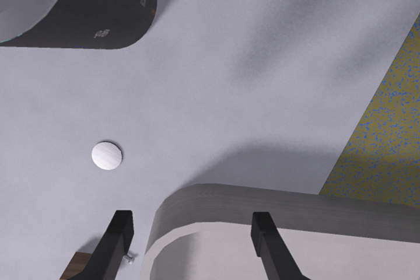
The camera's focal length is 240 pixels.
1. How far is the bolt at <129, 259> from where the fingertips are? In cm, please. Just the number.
14.8
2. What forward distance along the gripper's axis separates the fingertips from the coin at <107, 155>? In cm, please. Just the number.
8.3
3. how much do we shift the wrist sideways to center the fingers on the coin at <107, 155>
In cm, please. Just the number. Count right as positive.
-7.1
